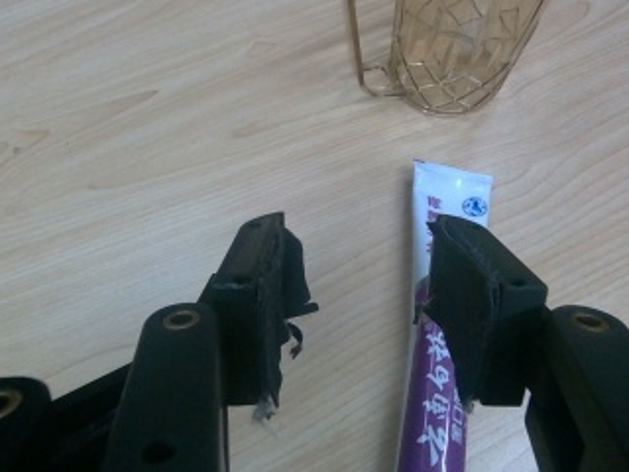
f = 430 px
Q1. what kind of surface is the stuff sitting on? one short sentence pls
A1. It's a light surface with a wood-grain look.

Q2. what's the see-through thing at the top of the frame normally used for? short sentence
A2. It looks like a cup, normally used for holding drinks.

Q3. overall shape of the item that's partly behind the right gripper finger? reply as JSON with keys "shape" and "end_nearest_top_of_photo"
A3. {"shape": "long narrow tube", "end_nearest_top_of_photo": "flat and straight"}

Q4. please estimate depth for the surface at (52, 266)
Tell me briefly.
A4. In this image, the depth of the surface at (52, 266) is roughly 0.235 metres.

